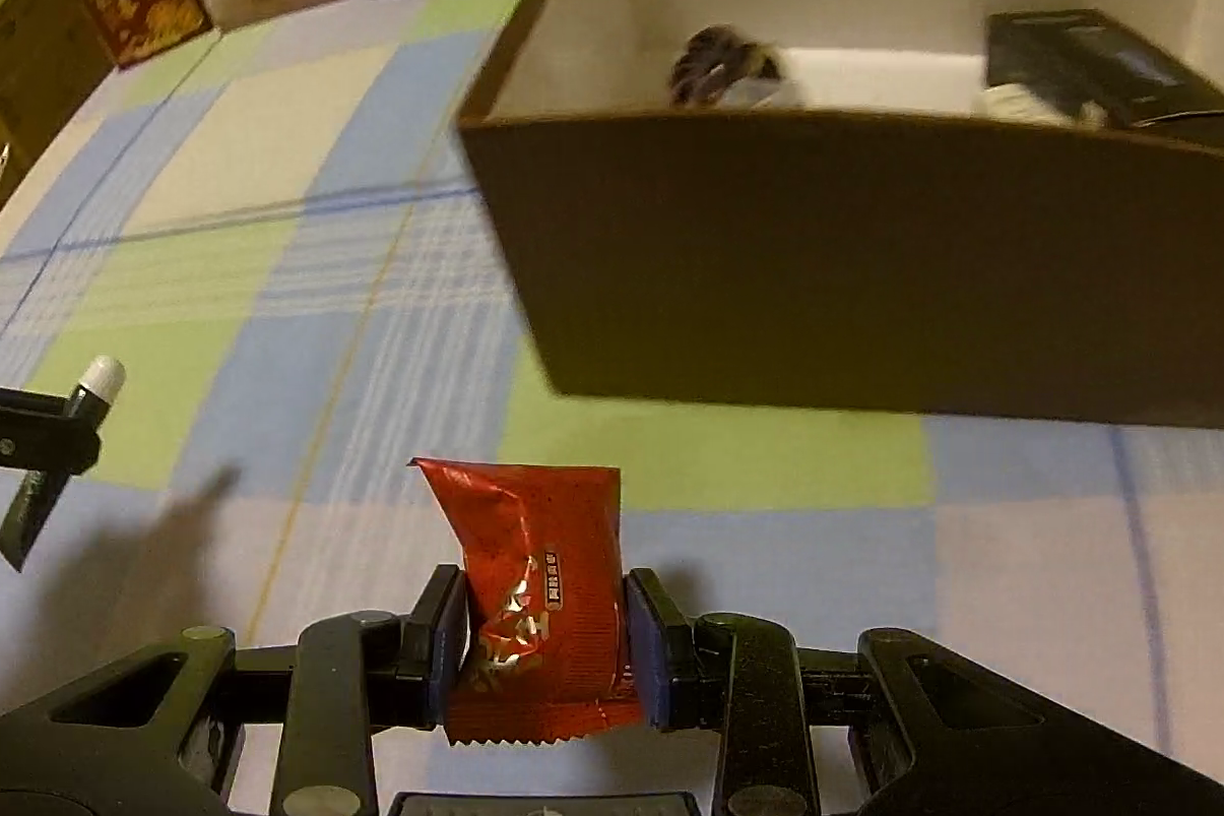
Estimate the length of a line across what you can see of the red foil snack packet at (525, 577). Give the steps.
Real size ~ 5.0 cm
Opposite edges: (516, 464), (539, 741)
Size in pixels = sqrt((539 - 516)**2 + (741 - 464)**2) = 278 px
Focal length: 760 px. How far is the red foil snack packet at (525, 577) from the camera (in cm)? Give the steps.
Depth = focal length * real size / size in pixels = 760 * 5.0 / 278 = 13.7 cm
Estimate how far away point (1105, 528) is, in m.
0.194
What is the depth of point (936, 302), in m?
0.193
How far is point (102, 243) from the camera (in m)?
0.432
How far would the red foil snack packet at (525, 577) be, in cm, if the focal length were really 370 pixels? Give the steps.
Depth = focal length * real size / size in pixels = 370 * 5.0 / 278 = 6.7 cm
